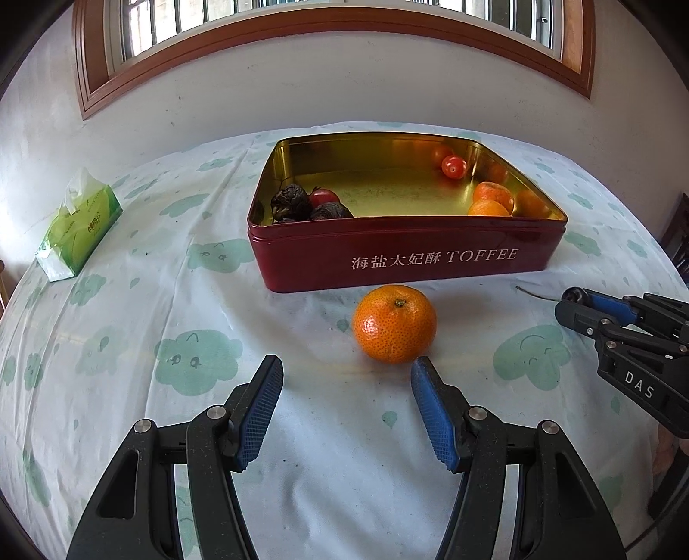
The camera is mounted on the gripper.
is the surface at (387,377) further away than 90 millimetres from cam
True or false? True
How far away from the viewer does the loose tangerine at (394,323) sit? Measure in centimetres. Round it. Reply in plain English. In camera coordinates, the loose tangerine at (394,323) has a depth of 12 centimetres.
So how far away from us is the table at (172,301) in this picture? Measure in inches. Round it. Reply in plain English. The distance between the lens and the table at (172,301) is 7 inches.
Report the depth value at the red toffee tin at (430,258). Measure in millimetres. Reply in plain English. Measured from the camera, the red toffee tin at (430,258) is 159 millimetres away.
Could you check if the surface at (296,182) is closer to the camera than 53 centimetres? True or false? True
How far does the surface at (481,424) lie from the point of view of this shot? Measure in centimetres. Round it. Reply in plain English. From where the picture was taken, the surface at (481,424) is about 7 centimetres away.
